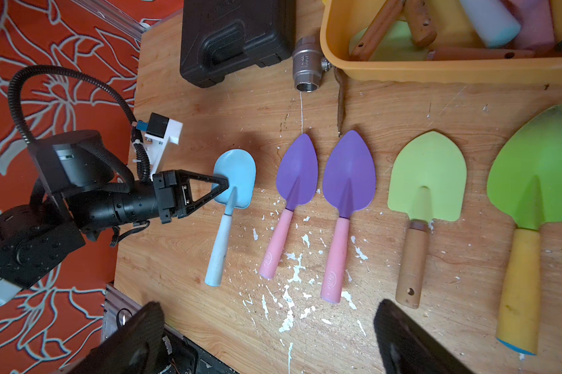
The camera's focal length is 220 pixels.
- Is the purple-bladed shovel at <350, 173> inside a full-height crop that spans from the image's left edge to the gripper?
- No.
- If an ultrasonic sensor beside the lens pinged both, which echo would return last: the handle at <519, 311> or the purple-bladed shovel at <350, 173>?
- The purple-bladed shovel.
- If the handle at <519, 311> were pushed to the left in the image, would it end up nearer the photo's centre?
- Yes.
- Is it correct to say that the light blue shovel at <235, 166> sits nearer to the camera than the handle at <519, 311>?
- No.
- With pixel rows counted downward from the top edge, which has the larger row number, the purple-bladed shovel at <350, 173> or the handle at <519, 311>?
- The handle.
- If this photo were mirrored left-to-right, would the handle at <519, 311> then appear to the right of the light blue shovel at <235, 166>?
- No.
